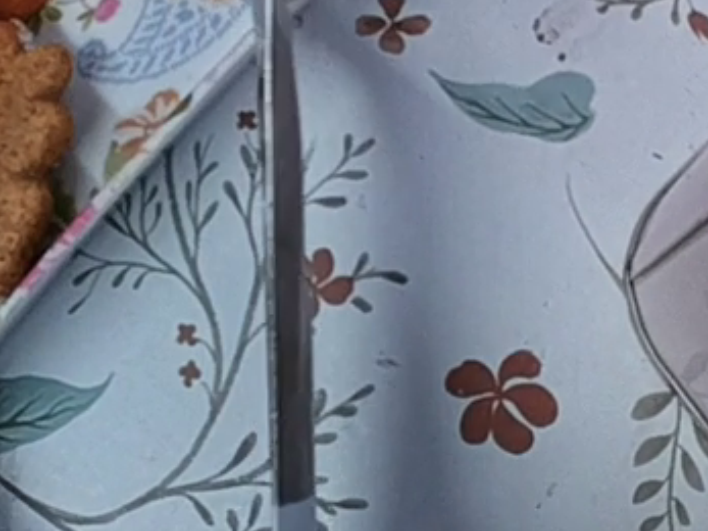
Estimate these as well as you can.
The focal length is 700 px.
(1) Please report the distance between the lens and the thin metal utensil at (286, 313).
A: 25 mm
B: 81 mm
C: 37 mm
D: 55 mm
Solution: B: 81 mm
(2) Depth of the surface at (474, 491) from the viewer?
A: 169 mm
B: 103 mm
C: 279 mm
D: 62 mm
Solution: B: 103 mm
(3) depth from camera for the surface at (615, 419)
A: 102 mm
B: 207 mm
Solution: A: 102 mm
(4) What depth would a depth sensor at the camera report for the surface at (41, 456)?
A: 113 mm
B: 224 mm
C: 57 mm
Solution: A: 113 mm
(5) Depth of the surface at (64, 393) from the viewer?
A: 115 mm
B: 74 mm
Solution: A: 115 mm
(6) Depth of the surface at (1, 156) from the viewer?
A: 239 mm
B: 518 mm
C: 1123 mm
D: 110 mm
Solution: D: 110 mm
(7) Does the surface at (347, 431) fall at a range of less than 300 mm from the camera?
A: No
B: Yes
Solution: B: Yes
